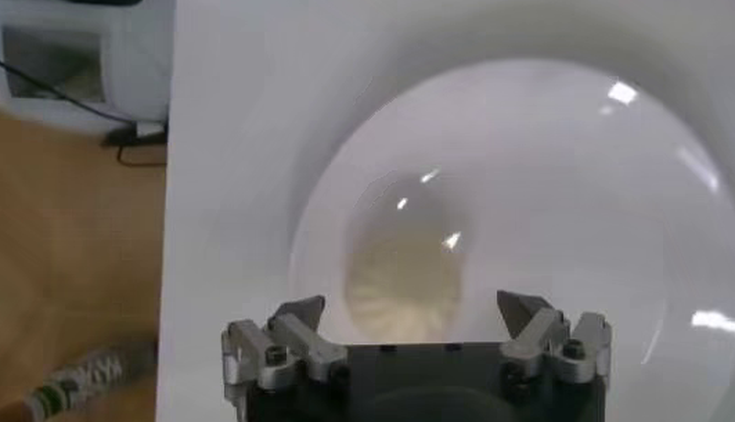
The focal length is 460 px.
The camera's distance to the surface at (25, 227) is greater than its distance to the baozi seen at (400, 276) by 0.818 meters.
The camera's distance to the surface at (338, 179) is greater than its distance to the surface at (579, 347) by 0.150 meters.
The camera's distance to the surface at (267, 289) is greater than its distance to the surface at (357, 353) by 0.168 meters.
The distance from the camera to the plate seen at (591, 179) is 0.315 meters.
